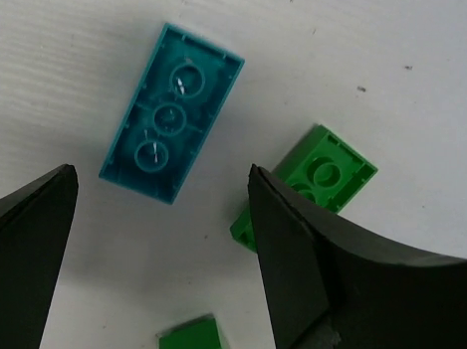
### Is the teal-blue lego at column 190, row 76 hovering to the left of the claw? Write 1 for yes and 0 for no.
0

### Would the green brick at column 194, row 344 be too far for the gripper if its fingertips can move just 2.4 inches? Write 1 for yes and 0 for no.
1

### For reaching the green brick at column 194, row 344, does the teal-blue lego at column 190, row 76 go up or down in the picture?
down

